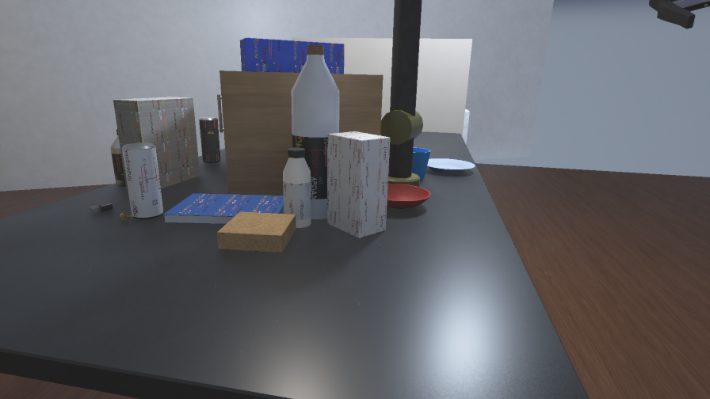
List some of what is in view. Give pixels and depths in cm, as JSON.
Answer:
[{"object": "bowl", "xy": [406, 195], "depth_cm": 89.4}, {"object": "plate", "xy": [449, 165], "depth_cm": 124.5}, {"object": "bottle", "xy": [315, 122], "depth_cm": 70.0}]

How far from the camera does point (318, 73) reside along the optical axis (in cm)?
69.4

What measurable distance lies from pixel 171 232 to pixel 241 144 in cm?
24.5

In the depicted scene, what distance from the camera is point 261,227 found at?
2.056 feet

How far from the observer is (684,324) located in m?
1.84

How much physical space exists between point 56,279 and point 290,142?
475mm

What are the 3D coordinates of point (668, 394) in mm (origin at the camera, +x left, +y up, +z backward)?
(-1120, -698, -1423)

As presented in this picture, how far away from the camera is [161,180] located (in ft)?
3.03

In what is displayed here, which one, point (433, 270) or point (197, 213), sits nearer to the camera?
point (433, 270)

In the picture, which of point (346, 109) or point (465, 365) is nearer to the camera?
point (465, 365)

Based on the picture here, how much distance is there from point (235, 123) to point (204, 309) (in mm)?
467

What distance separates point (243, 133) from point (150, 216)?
0.24m

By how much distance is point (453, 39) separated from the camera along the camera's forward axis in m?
1.94

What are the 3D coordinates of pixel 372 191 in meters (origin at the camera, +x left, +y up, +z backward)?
(-0.030, 0.013, -0.663)

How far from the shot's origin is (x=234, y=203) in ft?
2.57

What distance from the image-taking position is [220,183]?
990 mm

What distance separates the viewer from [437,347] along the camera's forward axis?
399mm

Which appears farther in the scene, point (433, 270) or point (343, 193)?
point (343, 193)
